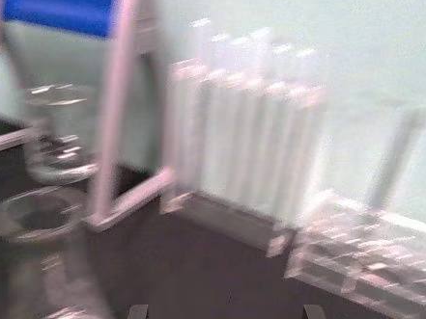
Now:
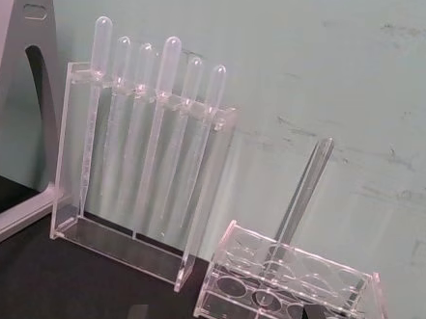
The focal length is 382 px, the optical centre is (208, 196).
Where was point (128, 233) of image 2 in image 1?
[232, 204]
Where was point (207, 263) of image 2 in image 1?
[298, 231]
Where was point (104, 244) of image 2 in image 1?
[210, 215]
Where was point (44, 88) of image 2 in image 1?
[155, 85]
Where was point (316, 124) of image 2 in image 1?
[404, 93]
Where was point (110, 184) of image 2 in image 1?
[213, 164]
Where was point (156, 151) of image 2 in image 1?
[251, 132]
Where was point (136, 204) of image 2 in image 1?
[236, 180]
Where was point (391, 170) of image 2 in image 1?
out of view
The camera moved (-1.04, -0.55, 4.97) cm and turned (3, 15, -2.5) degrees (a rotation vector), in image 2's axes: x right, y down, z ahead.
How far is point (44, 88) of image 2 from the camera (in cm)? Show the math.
Same point in image 1: (155, 85)
Lens distortion: small
With the camera's turn undone = (155, 85) rotated by (-3, -15, 2.5) degrees = (53, 95)
Shift in x = 53 - 44 = 9 px, too small to triangulate
Estimated depth ~ 37.9 cm
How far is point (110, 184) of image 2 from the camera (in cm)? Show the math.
Same point in image 1: (213, 164)
Lens distortion: small
With the camera's turn undone = (213, 164) rotated by (-3, -15, 2.5) degrees = (112, 182)
Shift in x = 112 - 110 = 2 px, too small to triangulate
Estimated depth ~ 45.6 cm
